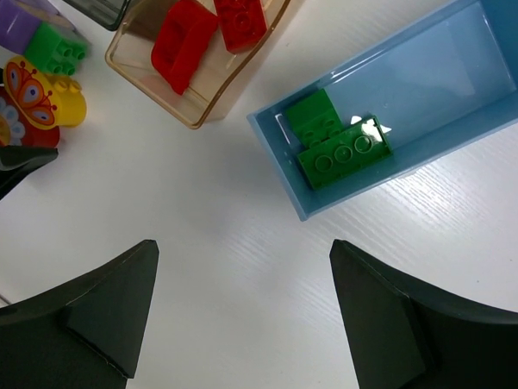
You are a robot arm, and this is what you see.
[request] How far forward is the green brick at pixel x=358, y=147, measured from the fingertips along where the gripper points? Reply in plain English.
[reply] Around 113 mm to go.
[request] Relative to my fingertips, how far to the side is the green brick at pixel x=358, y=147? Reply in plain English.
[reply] Roughly 85 mm to the right for the green brick at pixel x=358, y=147.
